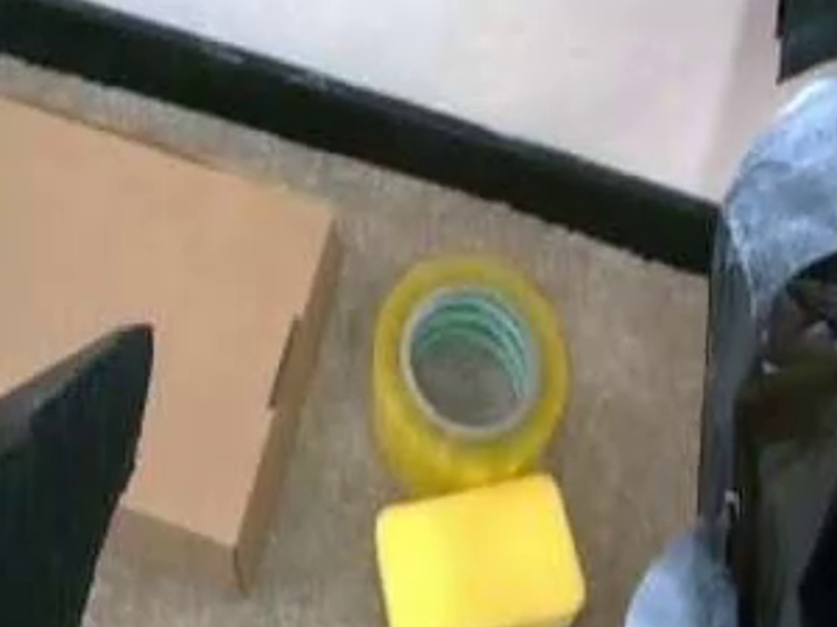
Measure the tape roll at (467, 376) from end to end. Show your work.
Physical span ≈ 11.9 cm
Opposite edges: (375, 376), (567, 376)
Span in the image = 567 − 375 = 192 px
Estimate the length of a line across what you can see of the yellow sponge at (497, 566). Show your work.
Physical span ≈ 11.4 cm
Opposite edges: (383, 591), (574, 550)
Span in the image = √((574 − 383)² + (591 − 550)²) = 195 px
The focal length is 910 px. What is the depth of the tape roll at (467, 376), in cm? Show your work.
Depth = focal length × physical span ÷ span in the image = 910 × 11.9 ÷ 192 = 56.4 cm
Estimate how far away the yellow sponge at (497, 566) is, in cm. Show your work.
Depth = focal length × physical span ÷ span in the image = 910 × 11.4 ÷ 195 = 53.2 cm
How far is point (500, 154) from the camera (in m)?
0.631
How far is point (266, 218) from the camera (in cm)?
55.8
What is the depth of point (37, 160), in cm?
55.8
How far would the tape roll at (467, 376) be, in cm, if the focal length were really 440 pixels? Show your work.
Depth = focal length × physical span ÷ span in the image = 440 × 11.9 ÷ 192 = 27.3 cm
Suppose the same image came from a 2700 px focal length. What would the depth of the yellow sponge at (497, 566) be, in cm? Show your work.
Depth = focal length × physical span ÷ span in the image = 2700 × 11.4 ÷ 195 = 157.8 cm
